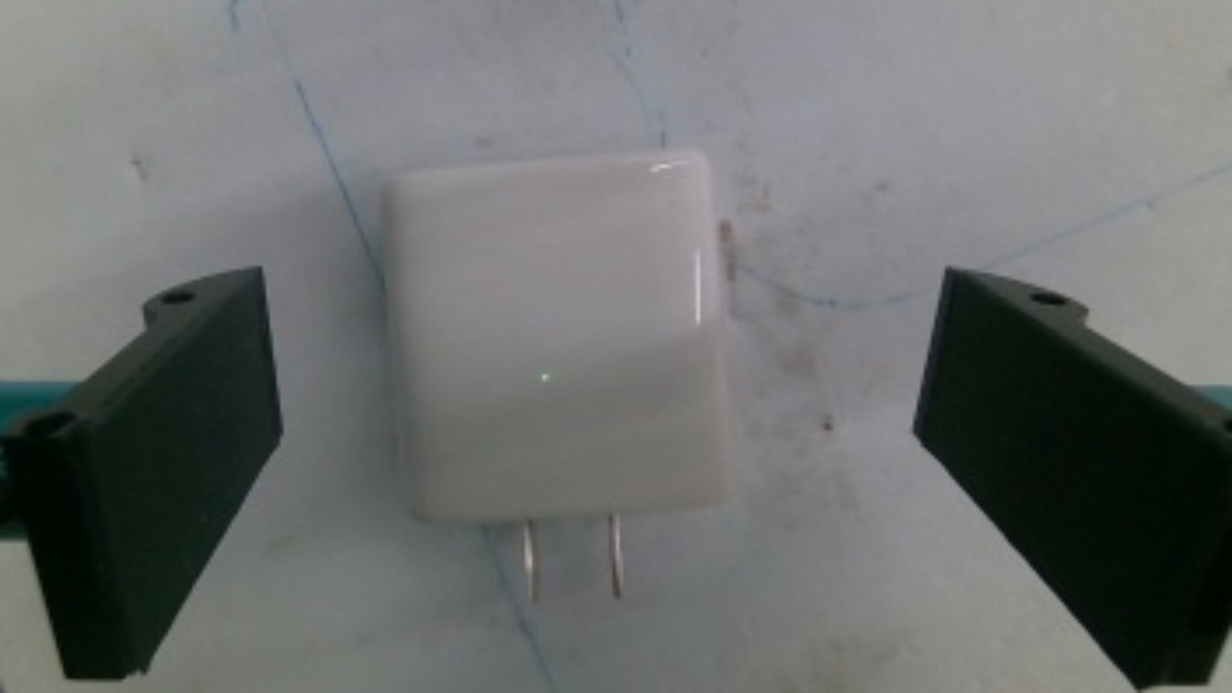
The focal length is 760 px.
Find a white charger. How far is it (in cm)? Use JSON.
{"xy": [551, 253], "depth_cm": 10.4}
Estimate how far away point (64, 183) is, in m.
0.137
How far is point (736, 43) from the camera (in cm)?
13.0
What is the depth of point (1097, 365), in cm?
7.3
